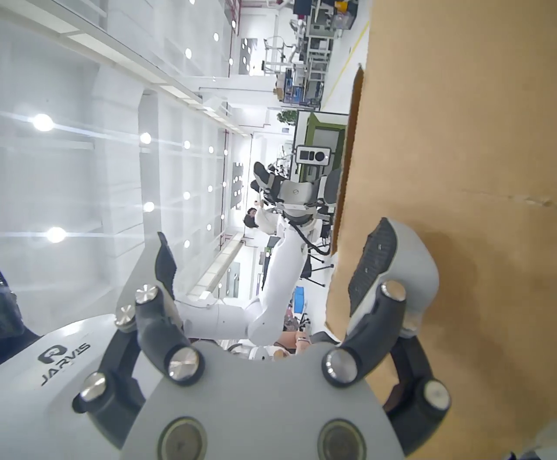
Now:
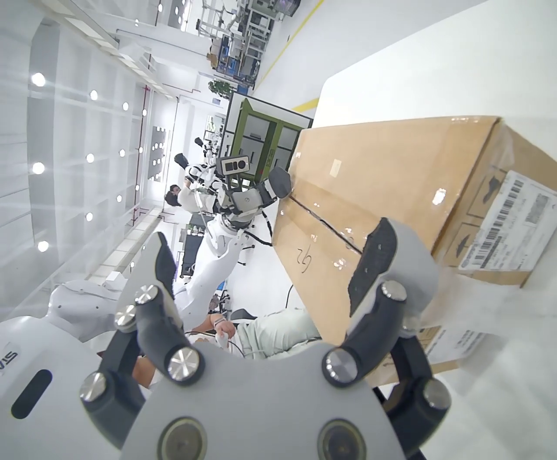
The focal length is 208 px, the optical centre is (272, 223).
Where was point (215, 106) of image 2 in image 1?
[284, 134]
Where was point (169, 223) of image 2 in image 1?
[250, 247]
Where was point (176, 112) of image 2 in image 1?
[251, 147]
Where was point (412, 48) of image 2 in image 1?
out of view
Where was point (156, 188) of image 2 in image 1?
[237, 216]
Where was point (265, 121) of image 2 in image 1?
[333, 132]
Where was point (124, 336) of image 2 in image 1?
on the gripper
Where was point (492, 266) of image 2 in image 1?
out of view
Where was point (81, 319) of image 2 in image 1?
hidden
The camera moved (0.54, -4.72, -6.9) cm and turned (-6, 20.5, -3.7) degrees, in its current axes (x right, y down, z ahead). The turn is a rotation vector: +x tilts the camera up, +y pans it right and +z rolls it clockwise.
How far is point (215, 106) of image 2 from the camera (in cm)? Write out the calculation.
In image 1: (284, 134)
Lens distortion: small
With the camera's turn undone = (284, 134) rotated by (6, -20.5, 3.7) degrees = (213, 101)
Disparity in y = 101 - 106 = -5 px, too small to triangulate
Estimated depth ≈ 607.7 cm
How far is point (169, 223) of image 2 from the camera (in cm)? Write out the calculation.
In image 1: (250, 247)
Lens distortion: small
With the camera's turn undone = (250, 247) rotated by (6, -20.5, 3.7) degrees = (168, 222)
Disparity in x = 168 - 169 = -1 px, too small to triangulate
Estimated depth ≈ 636.0 cm
